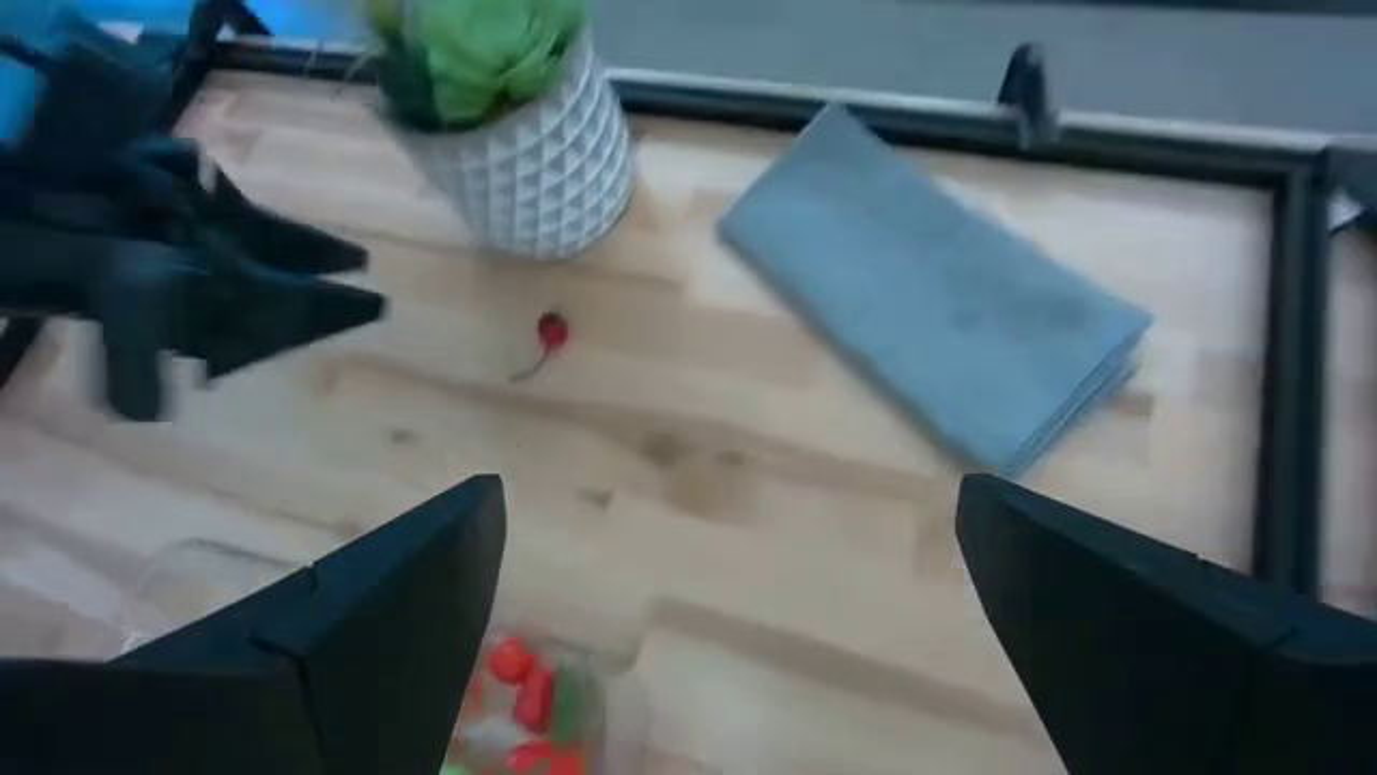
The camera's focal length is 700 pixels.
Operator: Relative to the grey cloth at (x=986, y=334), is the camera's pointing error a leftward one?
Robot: yes
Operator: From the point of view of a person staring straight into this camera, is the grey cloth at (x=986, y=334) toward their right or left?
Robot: left
